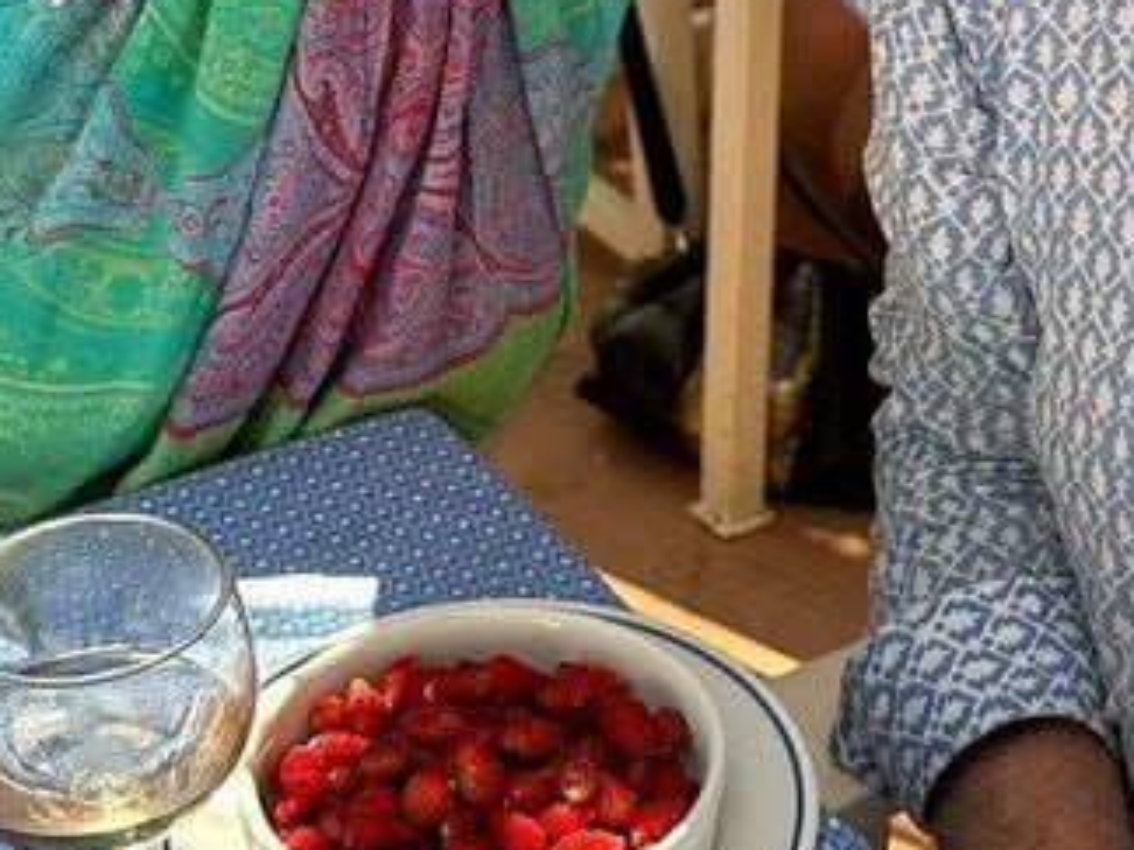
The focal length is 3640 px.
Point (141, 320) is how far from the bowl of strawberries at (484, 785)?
291 millimeters
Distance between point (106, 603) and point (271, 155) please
254 millimeters
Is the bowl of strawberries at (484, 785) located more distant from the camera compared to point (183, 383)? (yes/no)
no
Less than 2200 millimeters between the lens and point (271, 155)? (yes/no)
yes
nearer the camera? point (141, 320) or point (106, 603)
point (106, 603)
